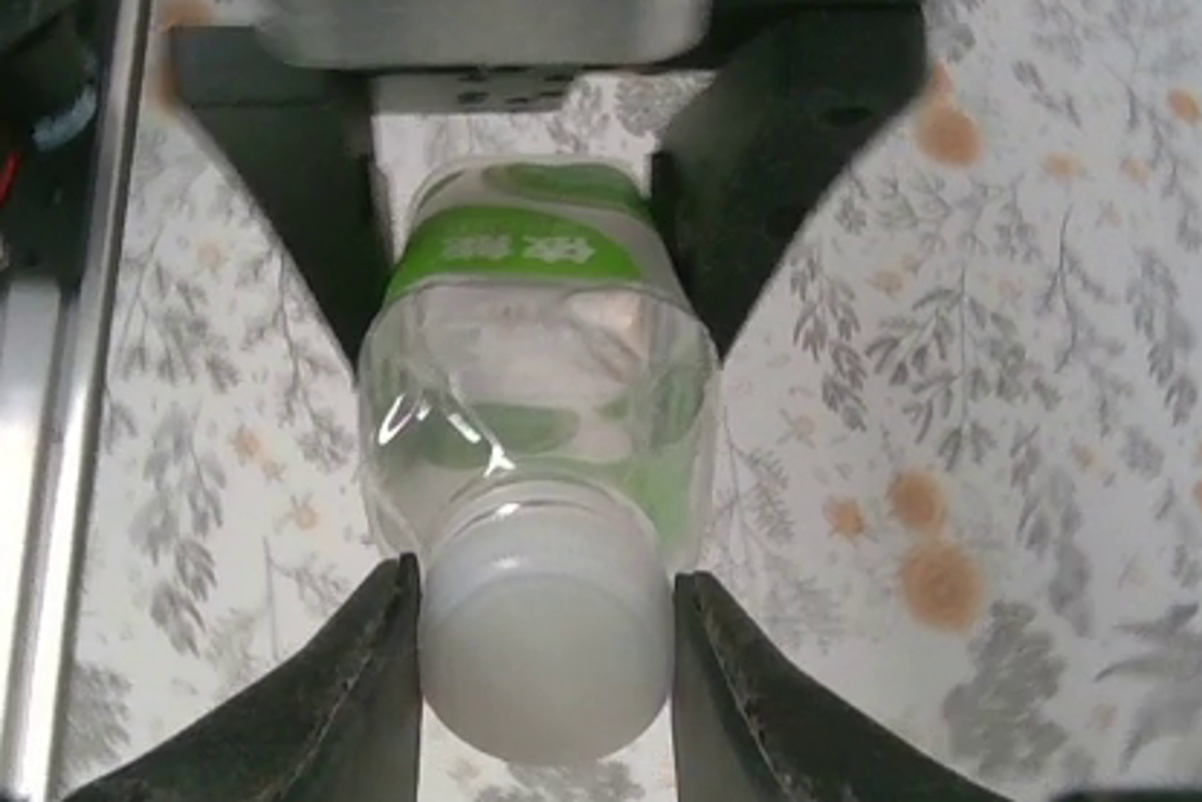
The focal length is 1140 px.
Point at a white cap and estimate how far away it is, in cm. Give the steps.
Location: (545, 594)
Edges: (547, 484), (547, 762)
Apparent size = 762 - 484 = 278 px
Real size ~ 3.5 cm
Distance = focal length * real size / apparent size = 1140 * 3.5 / 278 = 14.4 cm
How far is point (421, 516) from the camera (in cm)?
16.6
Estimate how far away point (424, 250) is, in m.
0.191
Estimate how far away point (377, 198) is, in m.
0.184
